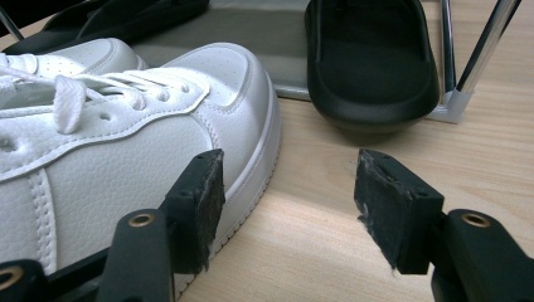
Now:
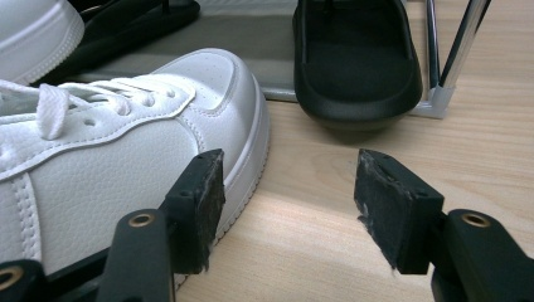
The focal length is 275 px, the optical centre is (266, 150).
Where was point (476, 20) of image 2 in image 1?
[502, 24]
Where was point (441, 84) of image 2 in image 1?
[459, 89]
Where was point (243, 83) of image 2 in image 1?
[257, 80]
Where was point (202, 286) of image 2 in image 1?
[210, 286]
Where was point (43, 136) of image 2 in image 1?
[59, 130]
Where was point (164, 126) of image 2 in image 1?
[178, 122]
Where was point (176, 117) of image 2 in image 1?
[191, 113]
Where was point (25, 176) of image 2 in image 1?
[42, 172]
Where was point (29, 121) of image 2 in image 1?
[45, 114]
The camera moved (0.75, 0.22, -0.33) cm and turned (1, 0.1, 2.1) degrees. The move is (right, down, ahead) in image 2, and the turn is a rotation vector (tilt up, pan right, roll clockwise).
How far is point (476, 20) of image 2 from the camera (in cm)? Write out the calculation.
Same point in image 1: (502, 24)
Lens distortion: small
Without the rotation = (502, 24) rotated by (-1, -0.1, -2.1) degrees = (495, 22)
Disparity in x = 495 - 476 = 19 px
Pixels from centre = 495 - 266 = 229 px
Depth = (focal length * move right - pixels from centre * move ahead) / disparity = (275 * 0.75 - 229 * (-0.33)) / 19 = (206.25 - (-75.57)) / 19 = 281.82 / 19 = 14.8 cm
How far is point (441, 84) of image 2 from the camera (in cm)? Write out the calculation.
Same point in image 1: (459, 89)
Lens distortion: small
Without the rotation = (459, 89) rotated by (-1, -0.1, -2.1) degrees = (455, 87)
Disparity in x = 455 - 441 = 14 px
Pixels from centre = 455 - 266 = 189 px
Depth = (focal length * move right - pixels from centre * move ahead) / disparity = (275 * 0.75 - 189 * (-0.33)) / 14 = (206.25 - (-62.37)) / 14 = 268.62 / 14 = 19.2 cm
